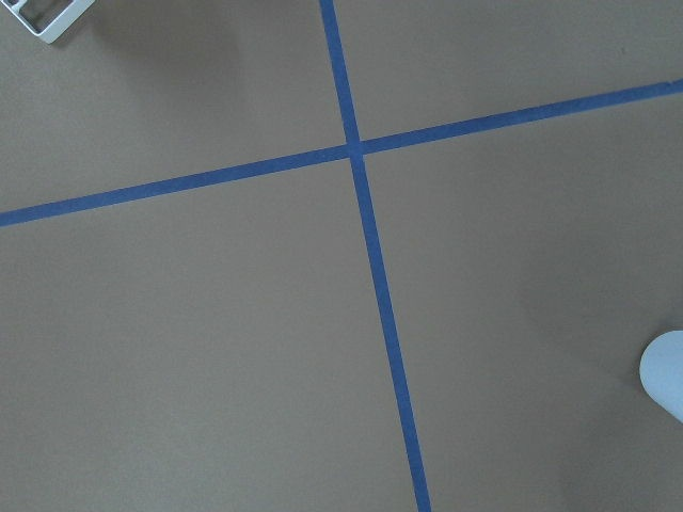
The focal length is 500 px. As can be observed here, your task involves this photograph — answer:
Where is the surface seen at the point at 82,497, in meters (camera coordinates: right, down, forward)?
(-0.198, 0.182, 0.377)

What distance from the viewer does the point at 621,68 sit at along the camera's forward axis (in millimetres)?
359

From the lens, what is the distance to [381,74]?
0.362 m

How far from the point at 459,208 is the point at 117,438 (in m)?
0.309

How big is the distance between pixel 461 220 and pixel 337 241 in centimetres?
9.2

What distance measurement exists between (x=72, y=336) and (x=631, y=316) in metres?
0.417

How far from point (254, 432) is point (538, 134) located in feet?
0.998

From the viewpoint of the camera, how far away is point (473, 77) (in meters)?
0.361

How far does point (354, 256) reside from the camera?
14.44 inches

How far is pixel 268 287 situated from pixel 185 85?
0.525 feet

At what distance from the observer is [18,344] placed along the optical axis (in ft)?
1.223

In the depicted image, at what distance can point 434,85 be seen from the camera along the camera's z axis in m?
0.361

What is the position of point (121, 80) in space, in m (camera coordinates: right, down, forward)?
(-0.162, -0.131, 0.364)

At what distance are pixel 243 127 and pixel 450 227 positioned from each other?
0.169 meters

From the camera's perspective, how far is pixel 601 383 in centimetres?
36.8

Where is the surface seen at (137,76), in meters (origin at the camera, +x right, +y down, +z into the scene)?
(-0.150, -0.134, 0.364)

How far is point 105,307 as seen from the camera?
1.217ft

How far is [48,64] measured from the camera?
36.4cm
